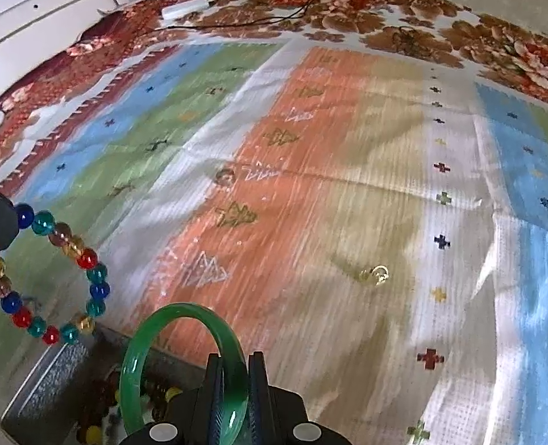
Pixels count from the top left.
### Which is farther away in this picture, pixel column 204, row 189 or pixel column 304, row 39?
pixel column 304, row 39

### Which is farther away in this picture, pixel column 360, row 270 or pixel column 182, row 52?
pixel column 182, row 52

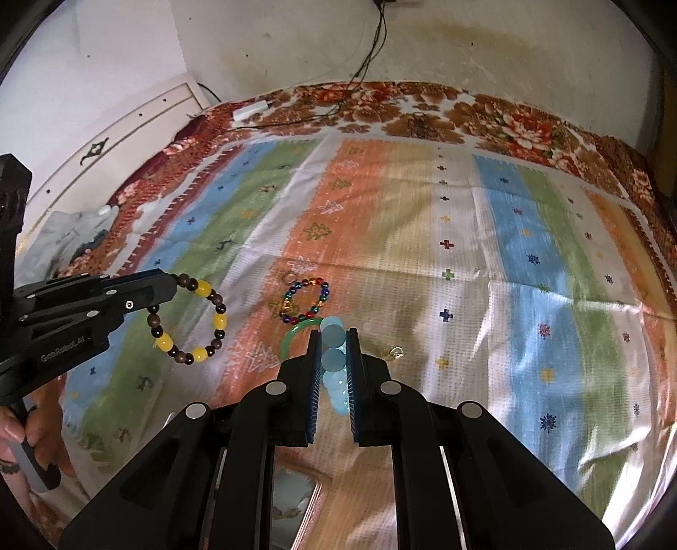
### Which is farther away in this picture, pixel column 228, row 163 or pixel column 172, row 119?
pixel column 172, row 119

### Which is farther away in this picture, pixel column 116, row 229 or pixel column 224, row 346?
pixel column 116, row 229

